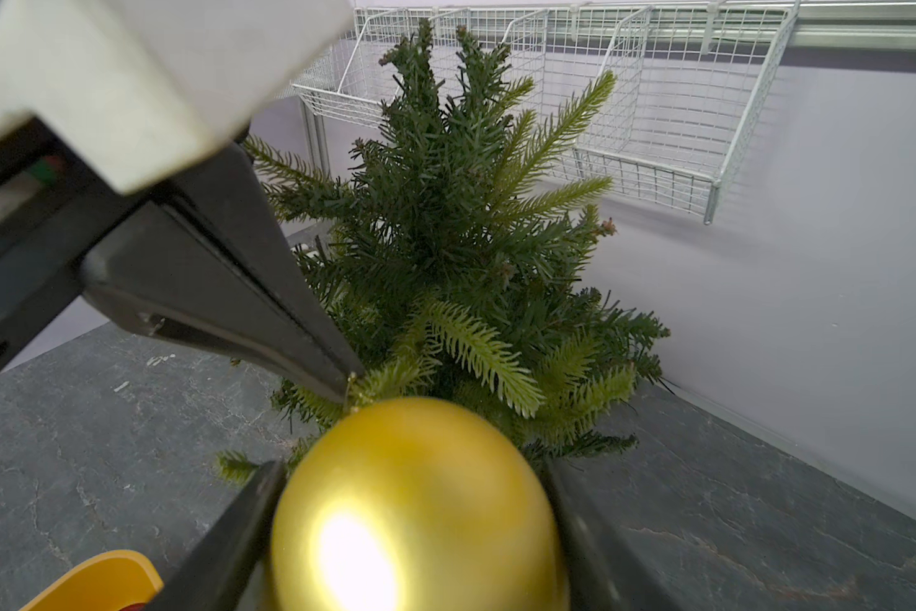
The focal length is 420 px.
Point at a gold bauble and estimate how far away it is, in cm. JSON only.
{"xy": [417, 543], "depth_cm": 6.7}
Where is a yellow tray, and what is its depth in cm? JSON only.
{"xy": [111, 581], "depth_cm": 34.1}
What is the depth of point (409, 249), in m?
0.252
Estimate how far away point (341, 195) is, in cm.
22.2
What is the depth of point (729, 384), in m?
0.493
